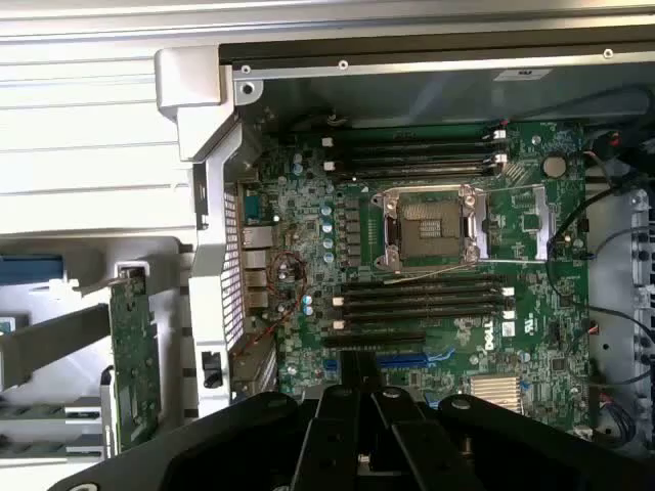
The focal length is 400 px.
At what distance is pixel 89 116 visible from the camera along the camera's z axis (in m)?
0.376

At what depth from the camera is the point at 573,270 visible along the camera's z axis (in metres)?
0.359

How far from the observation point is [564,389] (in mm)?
365

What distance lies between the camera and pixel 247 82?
20.9 centimetres

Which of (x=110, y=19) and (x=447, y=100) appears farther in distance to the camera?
(x=110, y=19)

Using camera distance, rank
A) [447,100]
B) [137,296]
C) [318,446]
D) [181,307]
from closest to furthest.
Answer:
[318,446], [447,100], [137,296], [181,307]

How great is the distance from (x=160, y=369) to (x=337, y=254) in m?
0.198

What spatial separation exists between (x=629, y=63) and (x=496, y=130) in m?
0.129

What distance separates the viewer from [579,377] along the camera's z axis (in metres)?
0.362

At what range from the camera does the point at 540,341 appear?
363mm

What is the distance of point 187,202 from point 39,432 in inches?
10.09

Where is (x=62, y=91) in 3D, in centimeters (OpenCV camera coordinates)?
(-24.9, -15.0, 37.6)

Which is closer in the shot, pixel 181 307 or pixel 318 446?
pixel 318 446

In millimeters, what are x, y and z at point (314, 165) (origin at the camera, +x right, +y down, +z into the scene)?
(-11, -75, 356)

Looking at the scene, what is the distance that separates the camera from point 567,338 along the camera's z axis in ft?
1.189

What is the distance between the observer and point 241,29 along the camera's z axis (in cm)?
36.8

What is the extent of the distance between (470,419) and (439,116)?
0.287 m
